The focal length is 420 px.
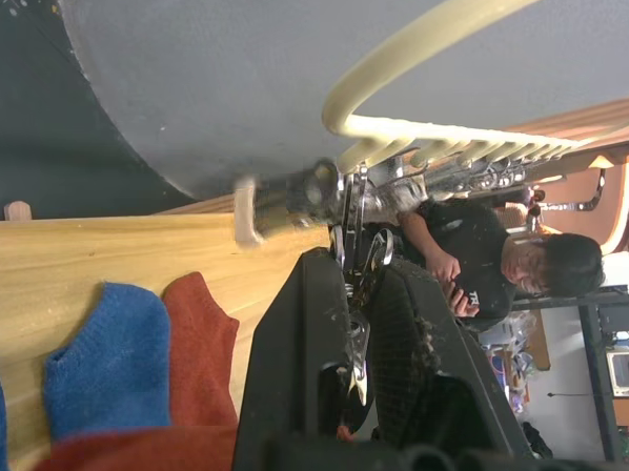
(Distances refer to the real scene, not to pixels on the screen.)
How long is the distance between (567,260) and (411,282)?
40.62 inches

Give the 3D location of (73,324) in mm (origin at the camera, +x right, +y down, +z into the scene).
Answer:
(-153, 56, 261)

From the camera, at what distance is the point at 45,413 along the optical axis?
0.236 m

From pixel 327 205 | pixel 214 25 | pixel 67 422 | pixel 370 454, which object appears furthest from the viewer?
pixel 214 25

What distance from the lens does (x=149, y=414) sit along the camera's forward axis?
0.284 metres

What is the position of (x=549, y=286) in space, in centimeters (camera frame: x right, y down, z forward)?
(56.4, 12.2, 97.1)

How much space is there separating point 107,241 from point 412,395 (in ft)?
0.929

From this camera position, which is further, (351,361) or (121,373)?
(121,373)

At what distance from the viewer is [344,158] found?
0.098 metres

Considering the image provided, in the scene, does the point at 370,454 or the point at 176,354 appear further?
the point at 176,354

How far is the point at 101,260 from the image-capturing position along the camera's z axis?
0.288 metres

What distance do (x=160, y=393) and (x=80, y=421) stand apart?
58mm

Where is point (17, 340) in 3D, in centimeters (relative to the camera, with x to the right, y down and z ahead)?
(-17.0, 6.0, 23.5)

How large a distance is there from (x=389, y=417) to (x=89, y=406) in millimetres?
245

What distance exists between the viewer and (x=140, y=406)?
279 millimetres

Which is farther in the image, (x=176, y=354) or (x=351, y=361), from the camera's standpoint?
(x=176, y=354)

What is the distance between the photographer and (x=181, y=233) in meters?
0.346

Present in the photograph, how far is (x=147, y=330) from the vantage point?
294 mm

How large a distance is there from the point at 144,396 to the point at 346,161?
25.9 centimetres

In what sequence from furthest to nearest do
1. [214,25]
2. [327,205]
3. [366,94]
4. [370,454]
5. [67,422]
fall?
[214,25]
[67,422]
[327,205]
[366,94]
[370,454]

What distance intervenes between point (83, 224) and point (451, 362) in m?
0.288

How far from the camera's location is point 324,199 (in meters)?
0.103

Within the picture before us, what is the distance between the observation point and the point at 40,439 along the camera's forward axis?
231mm
